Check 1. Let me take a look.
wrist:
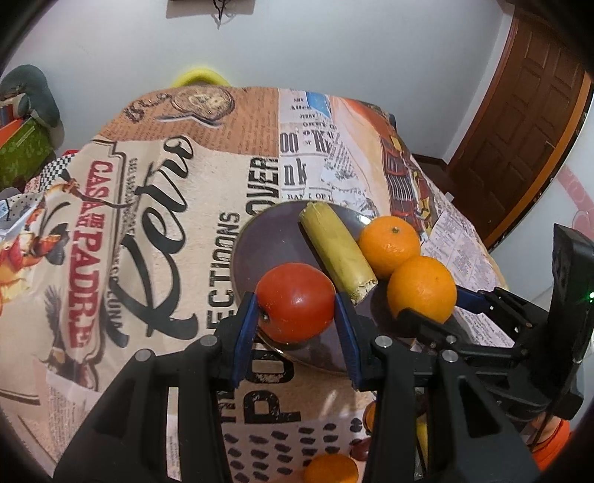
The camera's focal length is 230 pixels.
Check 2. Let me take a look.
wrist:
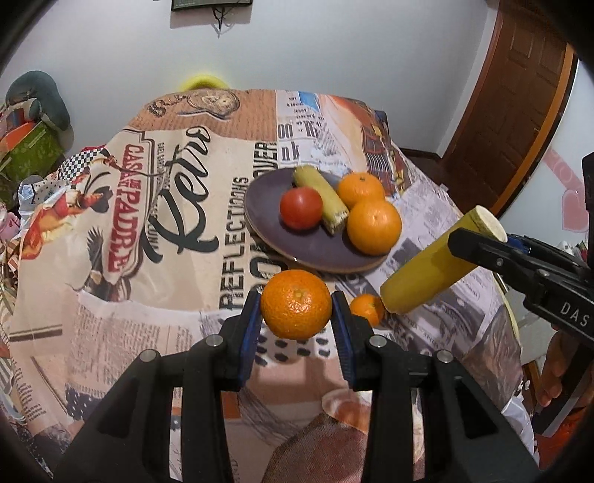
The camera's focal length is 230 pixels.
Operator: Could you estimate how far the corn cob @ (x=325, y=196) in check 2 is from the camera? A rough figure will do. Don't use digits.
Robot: twenty-seven centimetres
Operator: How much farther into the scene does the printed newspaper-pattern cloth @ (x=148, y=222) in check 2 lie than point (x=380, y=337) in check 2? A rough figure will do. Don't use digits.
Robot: fifteen centimetres
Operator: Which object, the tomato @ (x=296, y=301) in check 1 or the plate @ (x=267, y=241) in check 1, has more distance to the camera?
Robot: the plate
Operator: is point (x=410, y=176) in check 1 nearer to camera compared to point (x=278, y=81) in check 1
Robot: yes
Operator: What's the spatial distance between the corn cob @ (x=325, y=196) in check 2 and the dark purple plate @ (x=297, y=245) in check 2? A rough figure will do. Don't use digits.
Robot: seven centimetres
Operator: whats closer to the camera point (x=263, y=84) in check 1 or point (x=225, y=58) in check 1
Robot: point (x=225, y=58) in check 1
